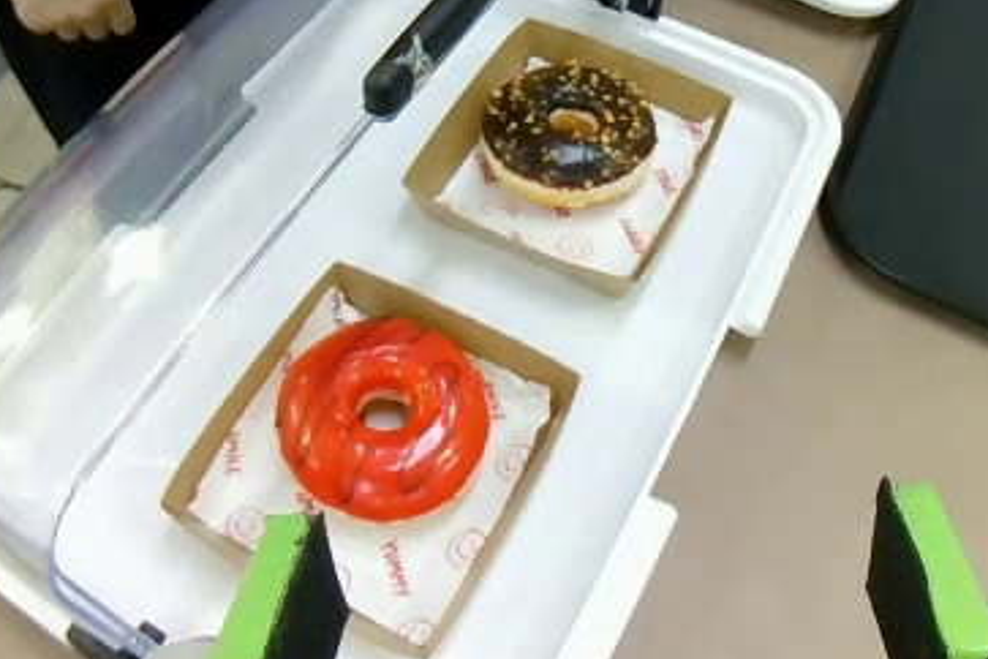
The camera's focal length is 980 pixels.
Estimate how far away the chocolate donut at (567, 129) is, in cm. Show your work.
Physical size ≈ 9.3 cm
Opposite edges: (485, 151), (651, 120)
Apparent size = sqrt((651 - 485)^2 + (151 - 120)^2) = 169 px
Depth = focal length * physical size / apparent size = 980 * 9.3 / 169 = 53.9 cm
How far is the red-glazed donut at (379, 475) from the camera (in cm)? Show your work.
Physical size ≈ 9.1 cm
Opposite edges: (278, 420), (488, 420)
Apparent size = 488 - 278 = 210 px
Depth = focal length * physical size / apparent size = 980 * 9.1 / 210 = 42.5 cm
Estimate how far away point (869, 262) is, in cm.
51.6
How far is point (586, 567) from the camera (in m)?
0.414
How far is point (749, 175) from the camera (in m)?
0.544
